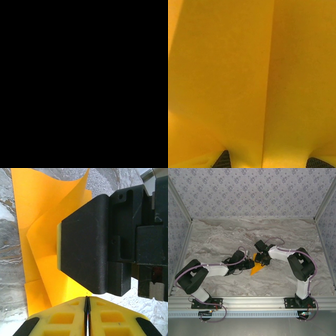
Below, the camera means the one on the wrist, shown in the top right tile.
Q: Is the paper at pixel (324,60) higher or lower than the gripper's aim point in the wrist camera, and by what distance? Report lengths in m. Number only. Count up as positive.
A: 0.048
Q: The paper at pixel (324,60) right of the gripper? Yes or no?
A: yes
